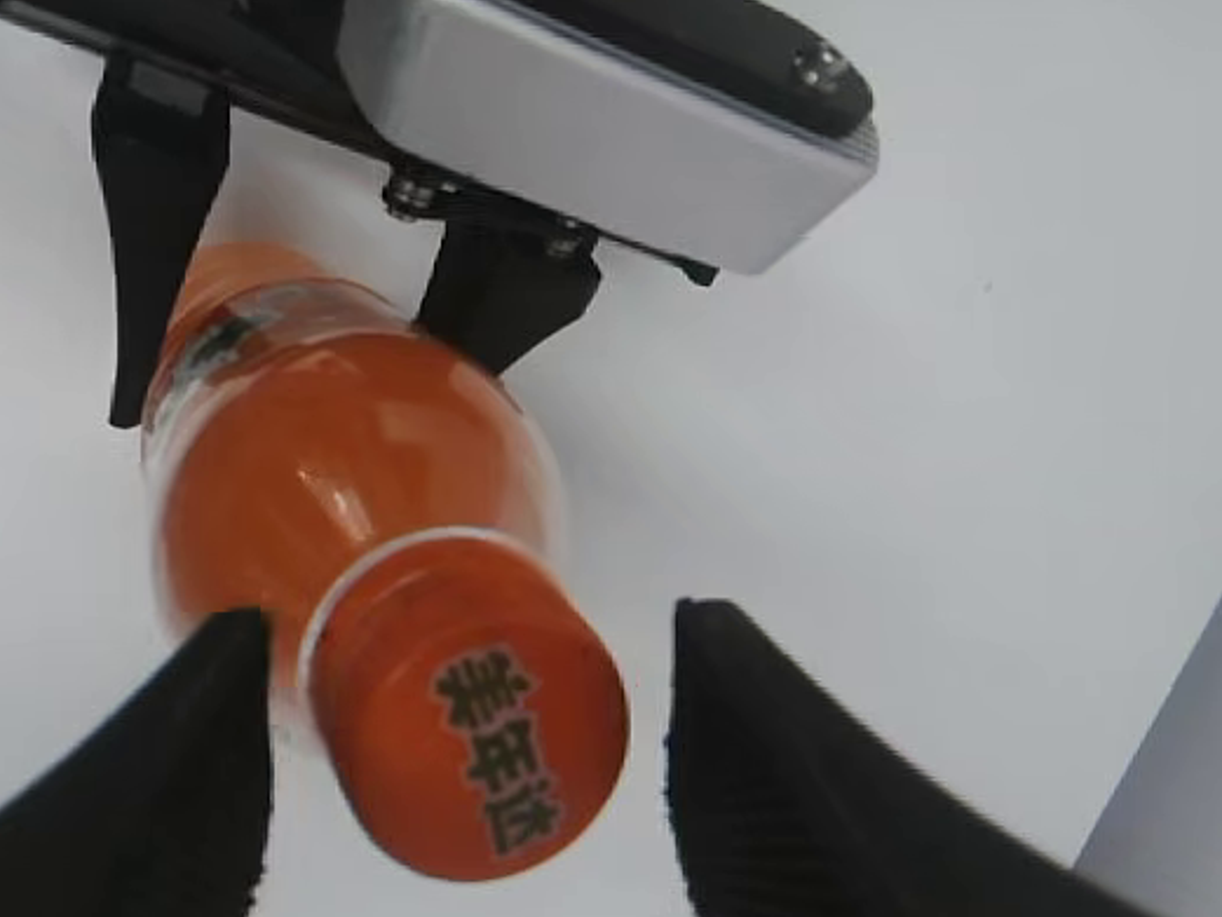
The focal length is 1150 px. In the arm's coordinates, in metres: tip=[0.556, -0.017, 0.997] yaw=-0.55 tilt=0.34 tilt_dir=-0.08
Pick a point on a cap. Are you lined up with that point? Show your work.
Cap: pixel (474, 728)
Going straight down, the gripper lands at: (479, 697)
Gap right in the image ≈ -0.004 m
Gap up in the image ≈ 0.002 m
Image right, in the arm's axes = (cos(yaw), sin(yaw)) = (cos(-0.55), sin(-0.55)) = (0.853, -0.523)
Image up, in the arm's axes = (-sin(yaw), cos(yaw)) = (0.523, 0.853)
Move = gap right × image right + gap up × image up = -0.004 × (0.853, -0.523) + 0.002 × (0.523, 0.853) = (-0.002, 0.004) m
Goal = tip + move = (0.556, -0.017) + (-0.002, 0.004) = (0.554, -0.013) m
Distance to move = √((-0.002)² + 0.004²) = 0.004 m
Lined up (within 0.02 m)? 0.004 < 0.02, so yes
